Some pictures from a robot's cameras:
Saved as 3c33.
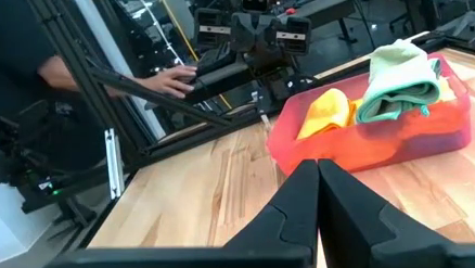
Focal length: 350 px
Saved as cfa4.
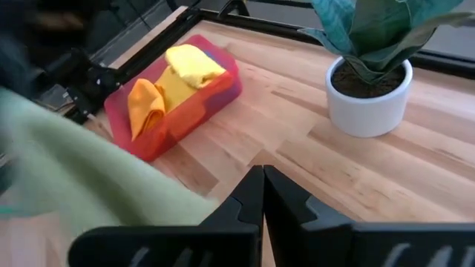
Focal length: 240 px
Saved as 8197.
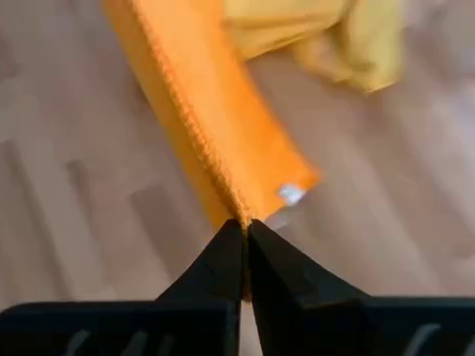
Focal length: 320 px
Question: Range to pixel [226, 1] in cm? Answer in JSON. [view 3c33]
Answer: {"estimate_cm": 60.7}

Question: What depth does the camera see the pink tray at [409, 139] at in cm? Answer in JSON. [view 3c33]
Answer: {"estimate_cm": 39.7}

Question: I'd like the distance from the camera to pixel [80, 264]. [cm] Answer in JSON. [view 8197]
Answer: {"estimate_cm": 30.5}

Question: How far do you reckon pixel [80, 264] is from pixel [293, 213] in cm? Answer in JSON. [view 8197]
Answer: {"estimate_cm": 21.8}

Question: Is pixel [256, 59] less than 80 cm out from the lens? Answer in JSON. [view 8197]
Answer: {"estimate": true}

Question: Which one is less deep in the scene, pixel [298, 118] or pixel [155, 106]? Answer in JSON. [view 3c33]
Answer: {"estimate": "pixel [298, 118]"}

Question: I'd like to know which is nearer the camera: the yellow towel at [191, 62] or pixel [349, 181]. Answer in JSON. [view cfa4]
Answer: {"estimate": "pixel [349, 181]"}

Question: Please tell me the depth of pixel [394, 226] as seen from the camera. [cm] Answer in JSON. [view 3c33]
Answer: {"estimate_cm": 6.3}

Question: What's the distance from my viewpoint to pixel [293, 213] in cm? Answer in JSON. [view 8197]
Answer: {"estimate_cm": 32.8}

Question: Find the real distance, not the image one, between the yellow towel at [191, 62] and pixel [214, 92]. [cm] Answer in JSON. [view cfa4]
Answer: {"estimate_cm": 7.8}

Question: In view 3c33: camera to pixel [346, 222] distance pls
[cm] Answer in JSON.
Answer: {"estimate_cm": 7.0}

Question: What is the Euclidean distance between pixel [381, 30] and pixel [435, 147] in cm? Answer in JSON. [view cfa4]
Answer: {"estimate_cm": 17.0}

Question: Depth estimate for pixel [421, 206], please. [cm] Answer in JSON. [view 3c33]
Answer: {"estimate_cm": 33.2}

